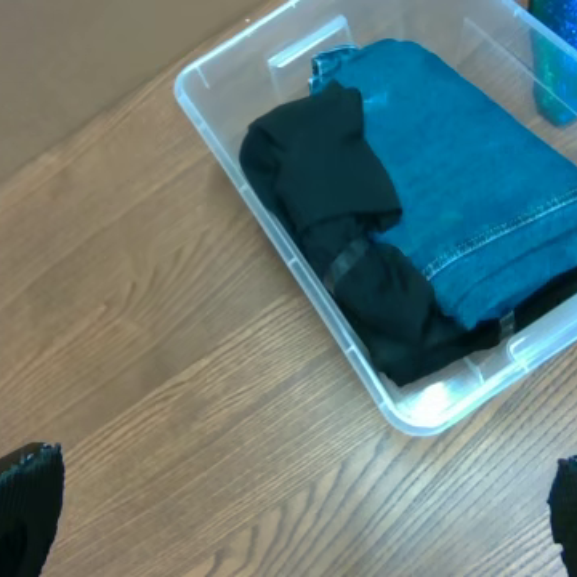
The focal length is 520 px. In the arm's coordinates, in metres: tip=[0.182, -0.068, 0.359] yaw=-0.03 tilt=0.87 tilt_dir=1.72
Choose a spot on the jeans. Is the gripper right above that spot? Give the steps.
Jeans: pixel (510, 217)
Where the gripper would land: (402, 500)
Offset right in the picture ≈ 0.097 m
Offset up in the picture ≈ 0.197 m
Picture right, in the arm's axes = (cos(yaw), sin(yaw)) = (cos(-0.03), sin(-0.03)) = (1.000, -0.030)
Picture up, in the arm's axes = (-sin(yaw), cos(yaw)) = (0.030, 1.000)
Move = offset right · picture right + offset up · picture up = 0.097 · (1.000, -0.030) + 0.197 · (0.030, 1.000) = (0.103, 0.194) m
New position = tip + move = (0.182, -0.068) + (0.103, 0.194) = (0.285, 0.126) m
Length of the move = √(0.103² + 0.194²) = 0.220 m
Lined up (within 0.02 m)? 0.220 ≥ 0.02, so no
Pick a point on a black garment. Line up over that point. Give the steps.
Black garment: pixel (311, 165)
Where the gripper would land: (402, 500)
Offset right in the picture ≈ -0.050 m
Offset up in the picture ≈ 0.246 m
Picture right, in the arm's axes = (cos(yaw), sin(yaw)) = (cos(-0.03), sin(-0.03)) = (1.000, -0.030)
Picture up, in the arm's axes = (-sin(yaw), cos(yaw)) = (0.030, 1.000)
Move = offset right · picture right + offset up · picture up = -0.050 · (1.000, -0.030) + 0.246 · (0.030, 1.000) = (-0.043, 0.247) m
New position = tip + move = (0.182, -0.068) + (-0.043, 0.247) = (0.139, 0.179) m
Length of the move = √((-0.043)² + 0.247²) = 0.251 m
Lined up before the move (within 0.02 m)? 0.251 ≥ 0.02, so no
